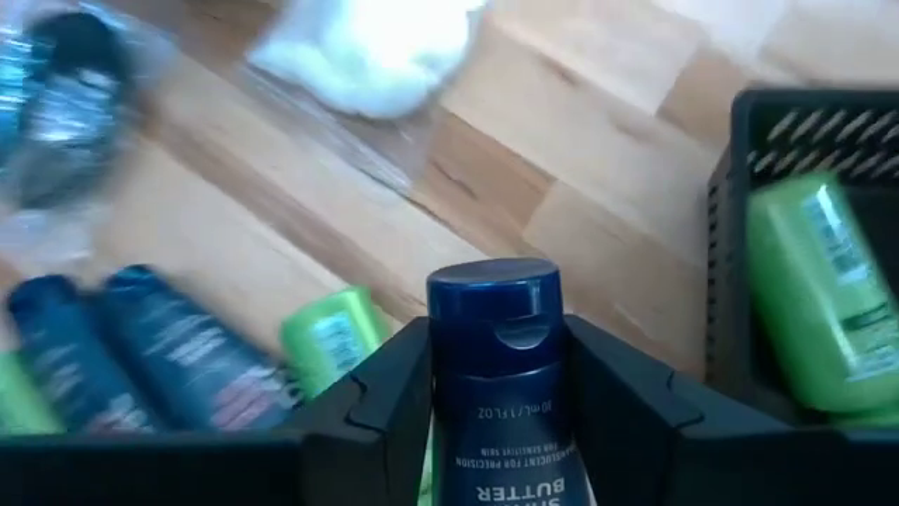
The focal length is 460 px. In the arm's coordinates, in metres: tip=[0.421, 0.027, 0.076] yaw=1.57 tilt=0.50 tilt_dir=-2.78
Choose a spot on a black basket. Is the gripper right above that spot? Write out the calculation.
Black basket: at (809, 141)
Where the gripper would land: (502, 330)
Error right in the picture ≈ 0.098 m
Error up in the picture ≈ 0.061 m
Picture right, in the arm's axes = (cos(yaw), sin(yaw)) = (cos(1.57), sin(1.57)) = (0.001, 1.000)
Picture up, in the arm's axes = (-sin(yaw), cos(yaw)) = (-1.000, 0.001)
Move = error right * picture right + error up * picture up = 0.098 * (0.001, 1.000) + 0.061 * (-1.000, 0.001) = (-0.061, 0.098) m
Goal = tip + move = (0.421, 0.027) + (-0.061, 0.098) = (0.360, 0.125) m
Distance to move = sqrt((-0.061)^2 + 0.098^2) = 0.115 m
Lined up (within 0.02 m)? 0.115 >= 0.02, so no
